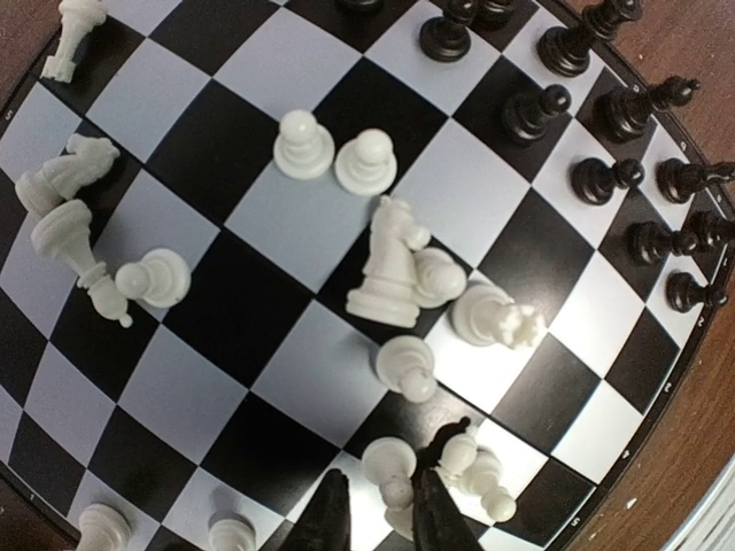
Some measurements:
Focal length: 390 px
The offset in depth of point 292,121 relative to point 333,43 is -0.9 in.
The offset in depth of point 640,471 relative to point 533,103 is 1.8 in.
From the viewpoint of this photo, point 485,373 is 4.3 in away.
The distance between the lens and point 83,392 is 3.7 in.
